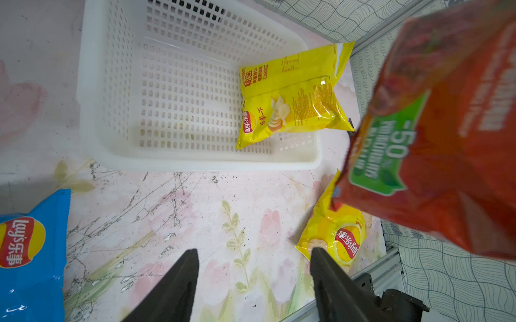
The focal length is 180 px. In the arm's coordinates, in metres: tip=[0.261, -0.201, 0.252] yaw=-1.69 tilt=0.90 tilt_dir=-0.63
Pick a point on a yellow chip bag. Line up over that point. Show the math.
Yellow chip bag: pixel (334, 230)
Spot straight below the gripper: (178, 229)
Gap right in the image ≈ 0.311 m
Gap up in the image ≈ -0.013 m
Image right, in the arm's axes = (cos(yaw), sin(yaw)) = (cos(-1.69), sin(-1.69)) = (-0.119, -0.993)
Image up, in the arm's axes = (-sin(yaw), cos(yaw)) = (0.993, -0.119)
Move = gap right × image right + gap up × image up = 0.311 × (-0.119, -0.993) + (-0.013) × (0.993, -0.119) = (-0.050, -0.307) m
New position = tip + move = (0.261, -0.201) + (-0.050, -0.307) = (0.211, -0.508) m
Distance to move = √((-0.050)² + (-0.307)²) = 0.311 m
Lined up before moving (within 0.02 m)? 0.311 ≥ 0.02, so no
